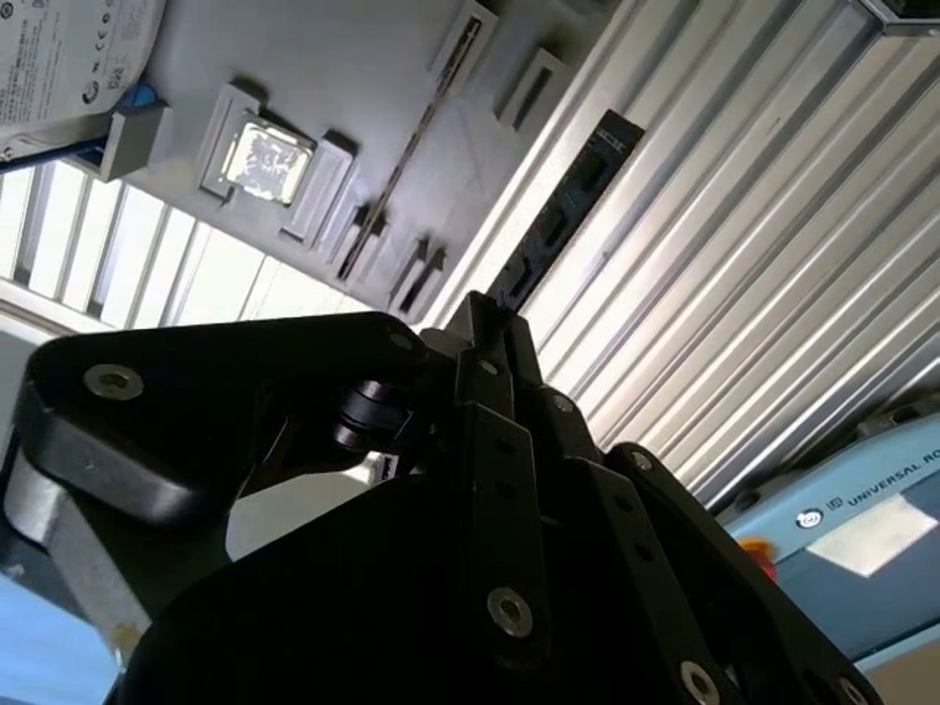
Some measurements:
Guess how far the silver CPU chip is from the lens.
27.7 cm.
